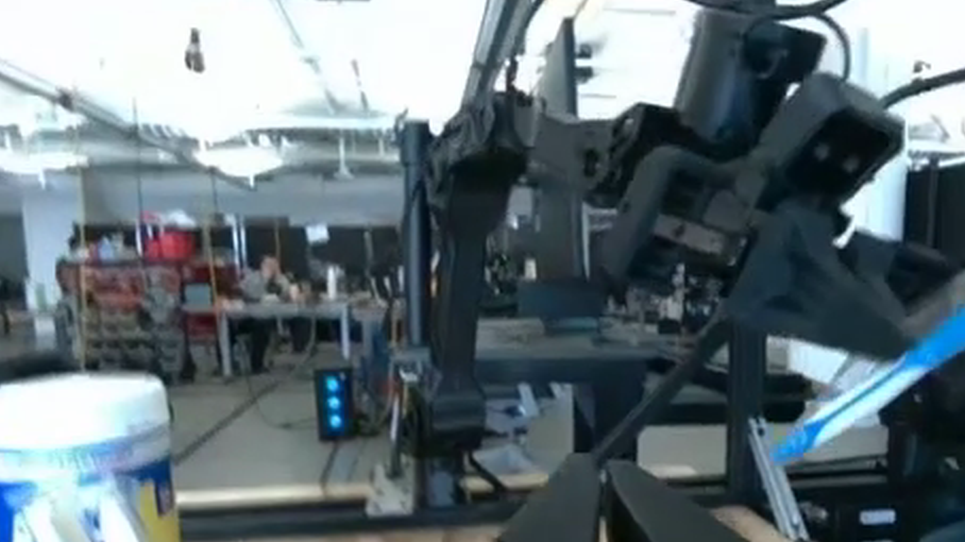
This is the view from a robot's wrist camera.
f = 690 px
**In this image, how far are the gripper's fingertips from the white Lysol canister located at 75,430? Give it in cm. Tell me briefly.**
44.0 cm.

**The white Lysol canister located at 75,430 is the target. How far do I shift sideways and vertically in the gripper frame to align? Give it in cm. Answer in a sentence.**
Go 30.2 cm to the left and 12.9 cm down.

